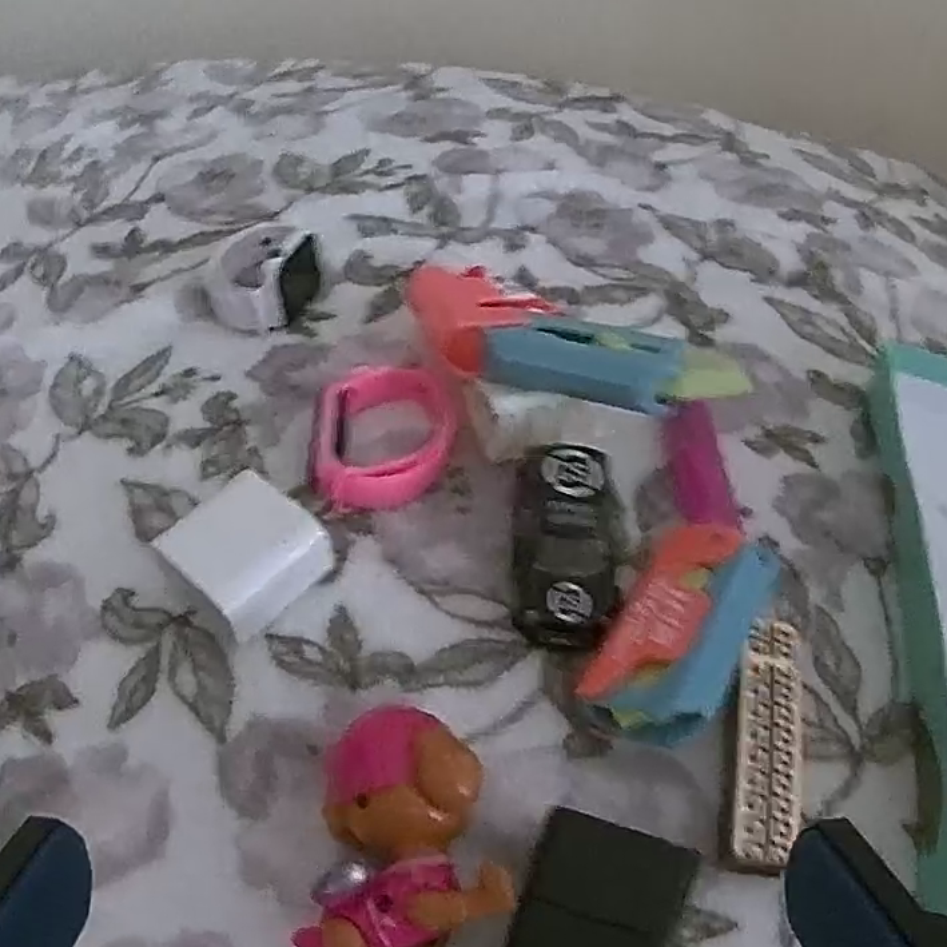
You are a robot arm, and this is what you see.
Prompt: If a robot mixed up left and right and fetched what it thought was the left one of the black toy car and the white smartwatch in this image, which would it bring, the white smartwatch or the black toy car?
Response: The black toy car

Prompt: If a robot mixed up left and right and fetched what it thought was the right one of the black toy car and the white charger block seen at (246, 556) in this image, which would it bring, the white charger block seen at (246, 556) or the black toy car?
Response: The white charger block

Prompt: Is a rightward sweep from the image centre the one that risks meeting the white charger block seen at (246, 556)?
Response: No

